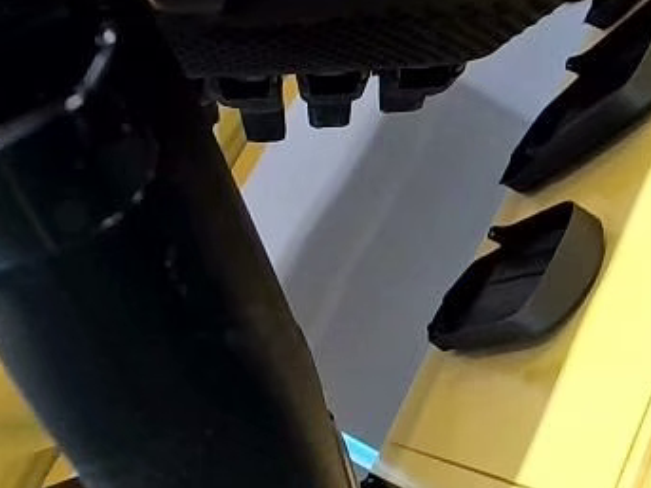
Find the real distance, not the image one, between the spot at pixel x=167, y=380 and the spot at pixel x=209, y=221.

About 1.8cm

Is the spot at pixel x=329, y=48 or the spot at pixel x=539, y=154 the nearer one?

The spot at pixel x=329, y=48

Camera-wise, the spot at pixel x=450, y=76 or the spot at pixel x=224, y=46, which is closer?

The spot at pixel x=224, y=46

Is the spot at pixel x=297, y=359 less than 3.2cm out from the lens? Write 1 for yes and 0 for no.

0

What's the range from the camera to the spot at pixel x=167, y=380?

About 6.1cm

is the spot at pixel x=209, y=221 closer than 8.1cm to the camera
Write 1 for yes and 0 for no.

1

